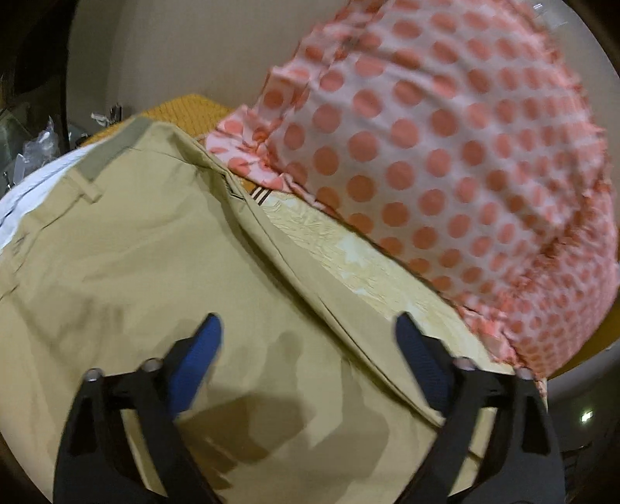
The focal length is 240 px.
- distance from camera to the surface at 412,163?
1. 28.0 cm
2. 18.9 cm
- 2
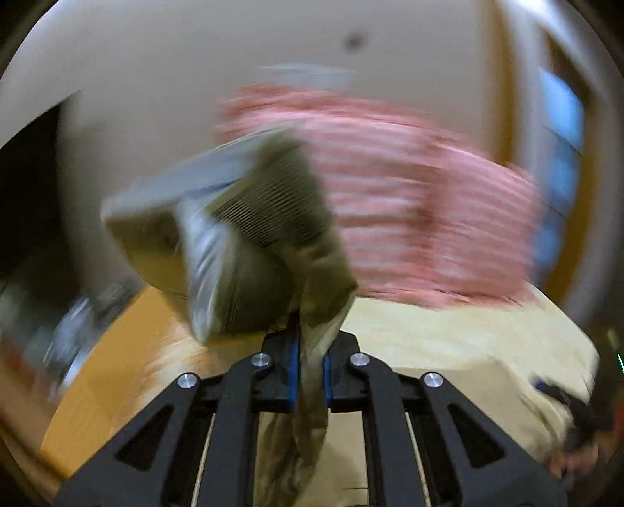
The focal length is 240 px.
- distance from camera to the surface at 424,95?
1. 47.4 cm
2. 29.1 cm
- 1
